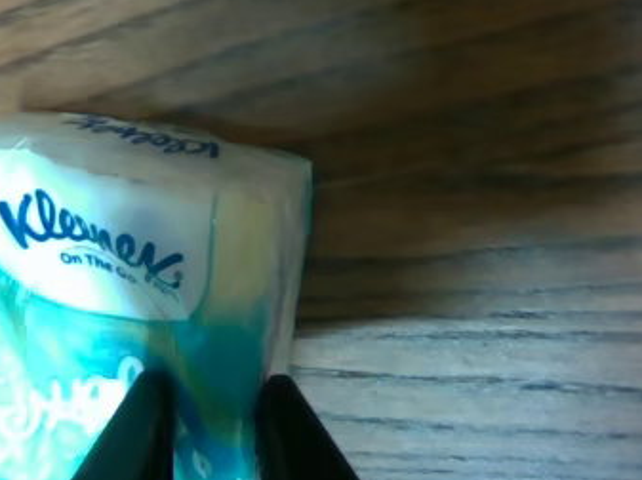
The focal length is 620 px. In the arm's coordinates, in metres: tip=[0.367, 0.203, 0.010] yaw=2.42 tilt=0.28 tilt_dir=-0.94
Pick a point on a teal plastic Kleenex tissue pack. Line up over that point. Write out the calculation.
Teal plastic Kleenex tissue pack: at (122, 227)
Spot straight below the gripper: (233, 404)
Offset right in the image ≈ -0.012 m
Offset up in the image ≈ 0.032 m
Image right, in the arm's axes = (cos(yaw), sin(yaw)) = (cos(2.42), sin(2.42)) = (-0.751, 0.661)
Image up, in the arm's axes = (-sin(yaw), cos(yaw)) = (-0.661, -0.751)
Move = offset right · image right + offset up · image up = -0.012 · (-0.751, 0.661) + 0.032 · (-0.661, -0.751) = (-0.012, -0.032) m
Goal = tip + move = (0.367, 0.203) + (-0.012, -0.032) = (0.355, 0.171) m
Length of the move = √((-0.012)² + (-0.032)²) = 0.034 m
Lined up before the move (within 0.02 m)? 0.034 ≥ 0.02, so no
